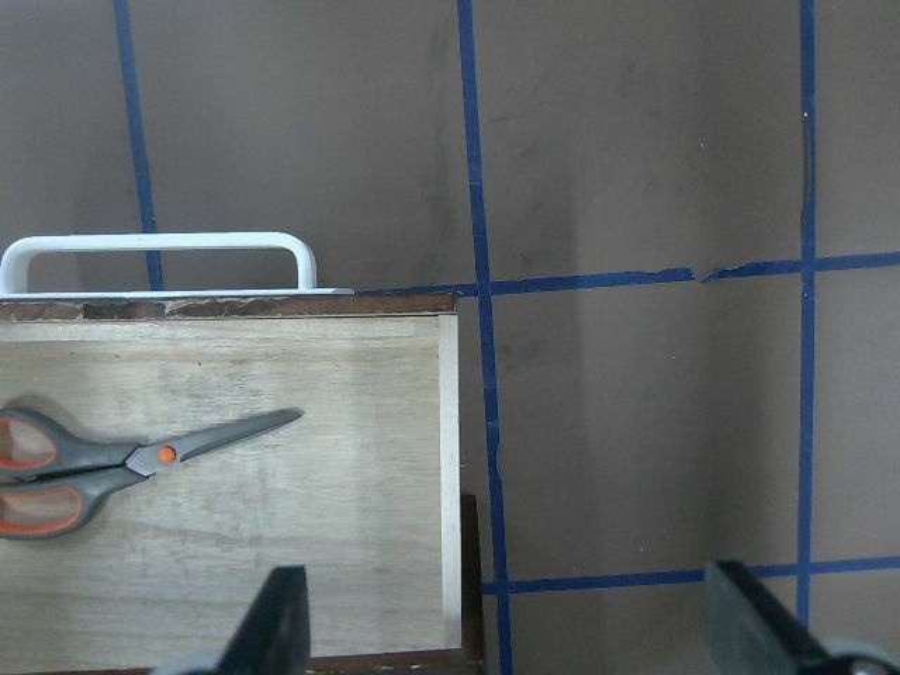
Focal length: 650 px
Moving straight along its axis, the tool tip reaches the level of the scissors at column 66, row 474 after 22 cm.
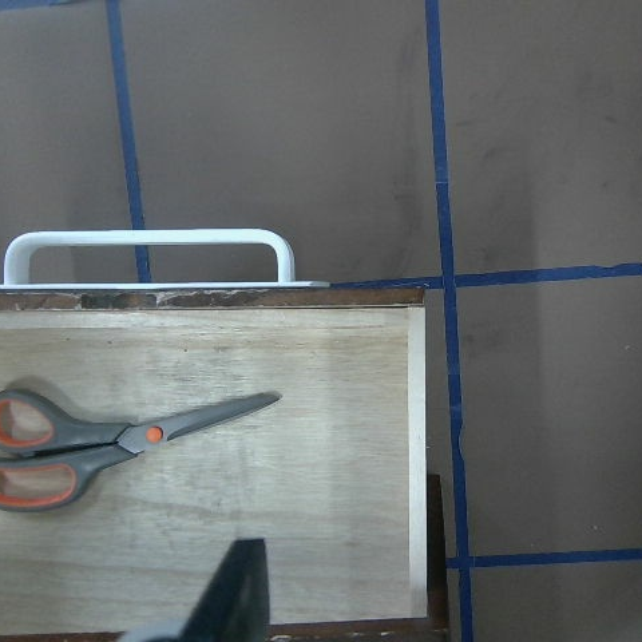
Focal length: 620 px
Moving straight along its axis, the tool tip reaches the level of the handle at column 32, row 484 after 23 cm.
